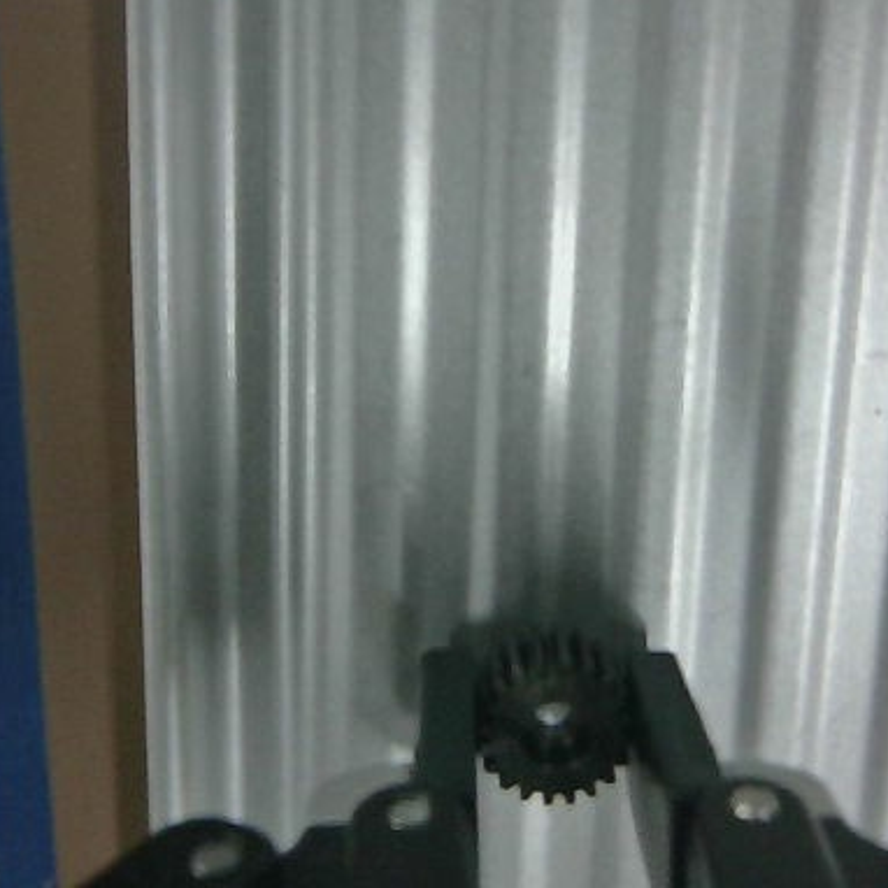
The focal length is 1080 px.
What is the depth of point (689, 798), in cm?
11.8
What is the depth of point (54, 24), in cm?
14.3
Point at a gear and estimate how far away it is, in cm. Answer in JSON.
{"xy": [554, 724], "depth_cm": 15.1}
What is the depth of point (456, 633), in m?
0.158
